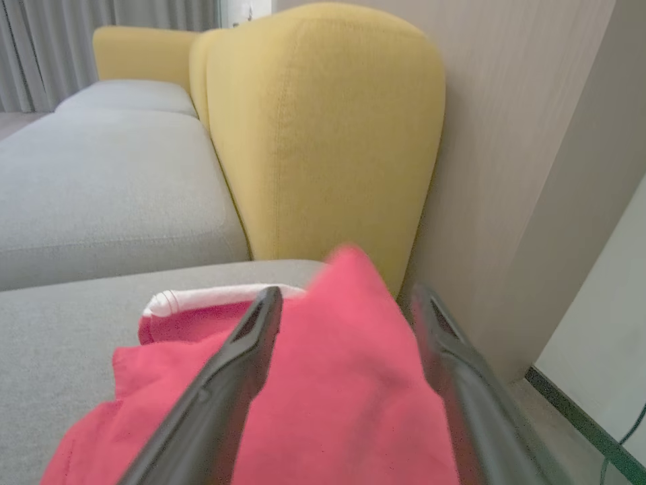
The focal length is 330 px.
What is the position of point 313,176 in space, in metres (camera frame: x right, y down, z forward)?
(-0.012, -0.095, 0.494)

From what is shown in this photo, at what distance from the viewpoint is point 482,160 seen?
1.588ft

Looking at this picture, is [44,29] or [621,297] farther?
[44,29]

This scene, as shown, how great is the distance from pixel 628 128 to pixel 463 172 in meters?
0.21

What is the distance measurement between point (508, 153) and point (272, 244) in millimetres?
372

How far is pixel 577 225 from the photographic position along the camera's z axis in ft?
1.45

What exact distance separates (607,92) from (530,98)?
0.08m

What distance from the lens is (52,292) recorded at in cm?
34.2

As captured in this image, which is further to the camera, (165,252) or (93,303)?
(165,252)

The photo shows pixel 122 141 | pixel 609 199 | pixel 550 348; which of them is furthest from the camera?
pixel 122 141

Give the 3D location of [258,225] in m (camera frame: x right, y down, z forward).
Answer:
(-0.107, -0.026, 0.565)

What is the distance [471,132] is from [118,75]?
259.1 centimetres

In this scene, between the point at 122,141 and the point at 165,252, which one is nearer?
the point at 165,252

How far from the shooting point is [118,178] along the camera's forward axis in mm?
674

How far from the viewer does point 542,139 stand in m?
0.40

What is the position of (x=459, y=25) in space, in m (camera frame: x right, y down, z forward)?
(0.209, -0.329, 0.512)

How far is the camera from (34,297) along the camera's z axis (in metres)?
0.33

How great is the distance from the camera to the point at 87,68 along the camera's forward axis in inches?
109.36

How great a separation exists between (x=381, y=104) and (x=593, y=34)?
245mm

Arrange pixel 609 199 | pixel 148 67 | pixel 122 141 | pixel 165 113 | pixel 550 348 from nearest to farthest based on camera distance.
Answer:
pixel 609 199 < pixel 550 348 < pixel 122 141 < pixel 165 113 < pixel 148 67

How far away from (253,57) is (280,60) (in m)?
0.12

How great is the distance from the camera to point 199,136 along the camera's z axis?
1.09 m

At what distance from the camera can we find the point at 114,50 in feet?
7.48
